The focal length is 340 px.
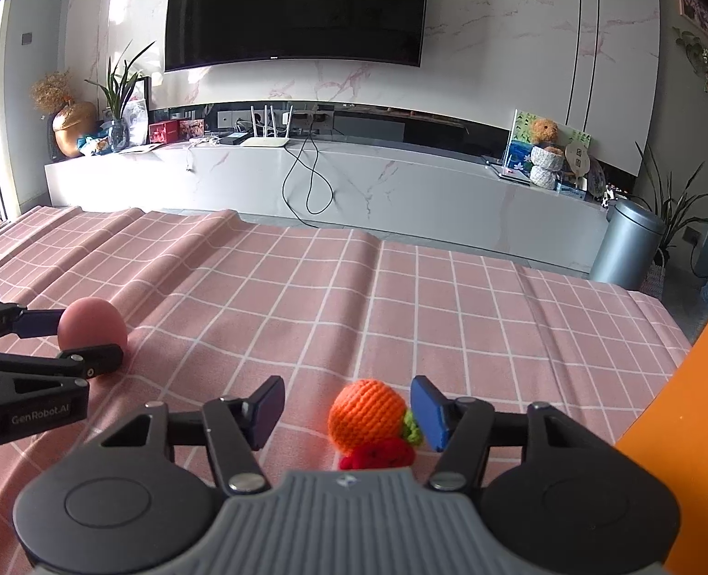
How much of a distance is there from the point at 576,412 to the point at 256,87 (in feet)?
5.51

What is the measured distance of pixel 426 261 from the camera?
351 millimetres

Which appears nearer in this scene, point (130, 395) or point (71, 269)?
point (130, 395)

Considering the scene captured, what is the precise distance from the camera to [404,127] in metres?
1.39

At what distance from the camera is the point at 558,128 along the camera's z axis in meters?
1.20

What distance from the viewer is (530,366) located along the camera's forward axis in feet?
0.75

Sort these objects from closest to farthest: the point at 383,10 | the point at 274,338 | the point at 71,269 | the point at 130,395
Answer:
the point at 130,395, the point at 274,338, the point at 71,269, the point at 383,10

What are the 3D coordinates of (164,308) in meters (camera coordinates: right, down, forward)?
(-0.154, 0.016, 0.250)

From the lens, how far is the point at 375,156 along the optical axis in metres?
1.24

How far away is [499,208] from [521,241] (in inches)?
6.86

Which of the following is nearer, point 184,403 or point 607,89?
point 184,403

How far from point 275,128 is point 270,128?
2.9 cm

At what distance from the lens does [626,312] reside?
304 mm

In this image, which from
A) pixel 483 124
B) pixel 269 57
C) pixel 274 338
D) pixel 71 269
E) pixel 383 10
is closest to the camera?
pixel 274 338

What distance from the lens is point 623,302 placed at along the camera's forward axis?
1.053ft

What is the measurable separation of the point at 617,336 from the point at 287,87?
155.8 cm

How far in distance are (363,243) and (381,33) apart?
3.910ft

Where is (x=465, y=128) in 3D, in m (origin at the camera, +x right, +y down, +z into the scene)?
(0.489, -0.703, 1.342)

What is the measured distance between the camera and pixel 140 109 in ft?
4.70

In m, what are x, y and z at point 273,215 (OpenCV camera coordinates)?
(-0.345, -0.309, 1.426)

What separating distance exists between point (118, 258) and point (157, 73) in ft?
5.66

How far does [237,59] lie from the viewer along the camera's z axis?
3.945 feet

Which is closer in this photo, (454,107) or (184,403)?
(184,403)
